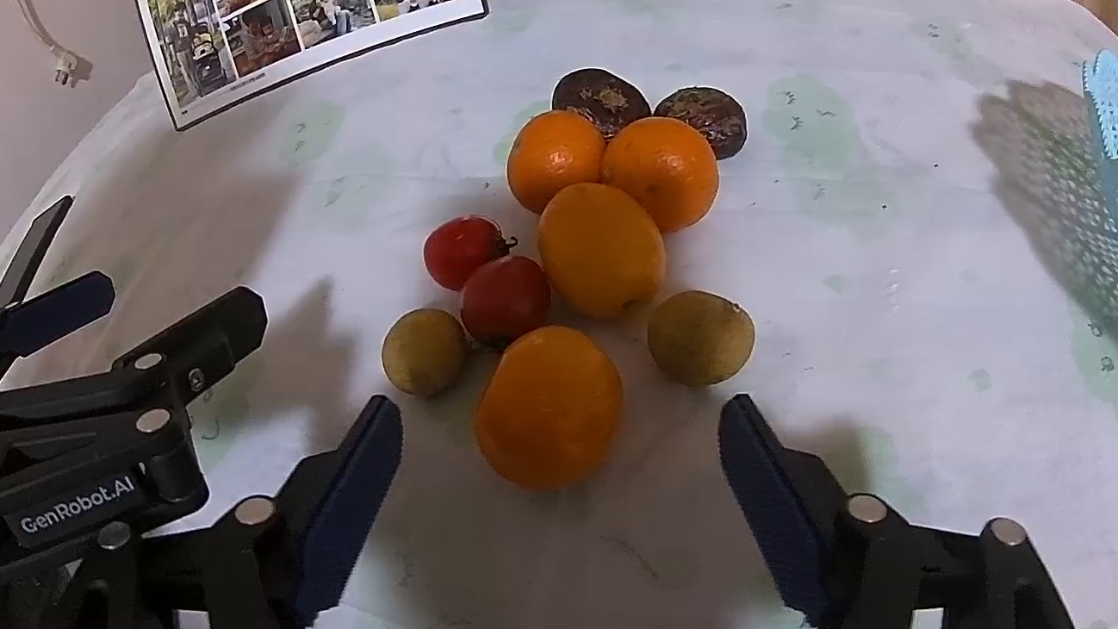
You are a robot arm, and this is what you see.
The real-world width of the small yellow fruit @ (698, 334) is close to 0.029 m.
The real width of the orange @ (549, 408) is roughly 0.032 m.
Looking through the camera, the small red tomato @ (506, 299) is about 0.153 m away.
